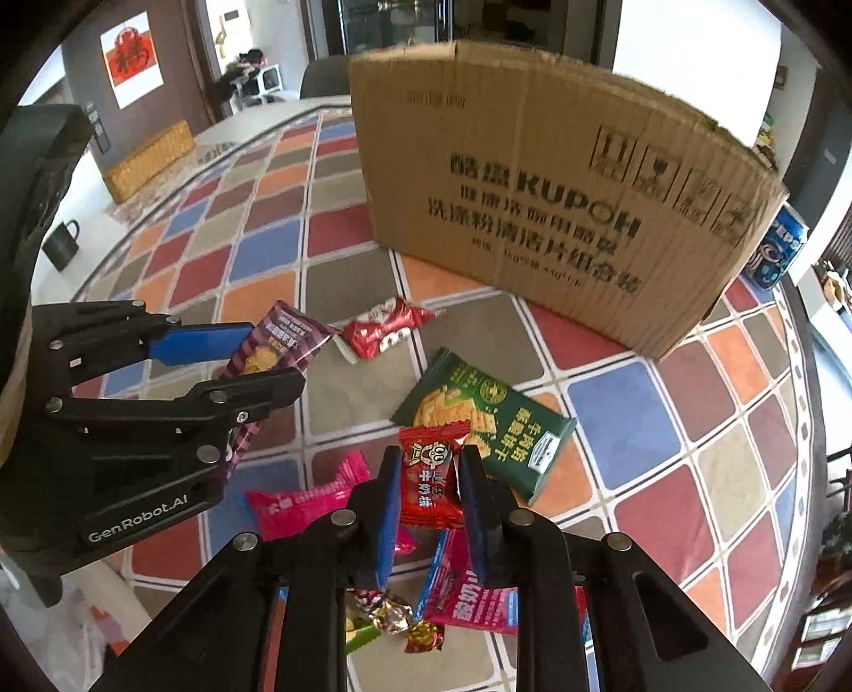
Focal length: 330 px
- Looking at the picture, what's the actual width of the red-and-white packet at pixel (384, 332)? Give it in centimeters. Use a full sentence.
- The red-and-white packet at pixel (384, 332) has a width of 2.5 cm.
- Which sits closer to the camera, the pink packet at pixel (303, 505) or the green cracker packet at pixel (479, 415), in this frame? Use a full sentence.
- From the camera's viewpoint, the closer of the pink packet at pixel (303, 505) and the green cracker packet at pixel (479, 415) is the pink packet.
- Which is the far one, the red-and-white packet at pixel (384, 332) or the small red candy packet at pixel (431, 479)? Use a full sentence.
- Given the red-and-white packet at pixel (384, 332) and the small red candy packet at pixel (431, 479), the farther one from the lens is the red-and-white packet.
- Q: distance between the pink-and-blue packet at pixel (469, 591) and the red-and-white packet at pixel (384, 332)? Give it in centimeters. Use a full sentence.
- The distance of the pink-and-blue packet at pixel (469, 591) from the red-and-white packet at pixel (384, 332) is about 14.0 cm.
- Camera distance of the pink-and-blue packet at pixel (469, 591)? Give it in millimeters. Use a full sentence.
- From the lens, the pink-and-blue packet at pixel (469, 591) is about 117 mm away.
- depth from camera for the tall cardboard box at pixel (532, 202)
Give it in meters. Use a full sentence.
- The range from the camera to the tall cardboard box at pixel (532, 202) is 0.146 m.
